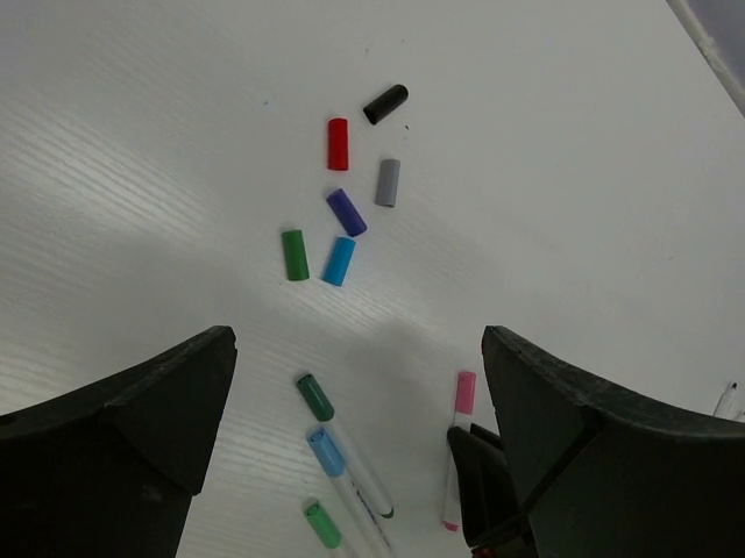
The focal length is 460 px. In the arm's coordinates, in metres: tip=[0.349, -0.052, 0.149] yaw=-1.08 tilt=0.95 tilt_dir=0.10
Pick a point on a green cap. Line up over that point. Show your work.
Green cap: pixel (311, 392)
Going straight down, the gripper lands at: (260, 305)
Gap right in the image ≈ 0.029 m
Gap up in the image ≈ -0.055 m
Image right, in the arm's axes = (cos(yaw), sin(yaw)) = (cos(-1.08), sin(-1.08)) = (0.471, -0.882)
Image up, in the arm's axes = (-sin(yaw), cos(yaw)) = (0.882, 0.471)
Move = gap right × image right + gap up × image up = 0.029 × (0.471, -0.882) + (-0.055) × (0.882, 0.471) = (-0.035, -0.051) m
Target = tip + move = (0.349, -0.052) + (-0.035, -0.051) = (0.314, -0.103) m
Distance to move = √((-0.035)² + (-0.051)²) = 0.062 m
Lined up already (within 0.02 m)? 0.062 ≥ 0.02, so no
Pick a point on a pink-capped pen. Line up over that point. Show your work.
Pink-capped pen: pixel (467, 378)
Going straight down, the gripper lands at: (260, 305)
Gap right in the image ≈ 0.154 m
Gap up in the image ≈ -0.063 m
Image right, in the arm's axes = (cos(yaw), sin(yaw)) = (cos(-1.08), sin(-1.08)) = (0.471, -0.882)
Image up, in the arm's axes = (-sin(yaw), cos(yaw)) = (0.882, 0.471)
Move = gap right × image right + gap up × image up = 0.154 × (0.471, -0.882) + (-0.063) × (0.882, 0.471) = (0.017, -0.166) m
Target = tip + move = (0.349, -0.052) + (0.017, -0.166) = (0.366, -0.218) m
Distance to move = √(0.017² + (-0.166)²) = 0.167 m
Lined up already (within 0.02 m)? 0.167 ≥ 0.02, so no
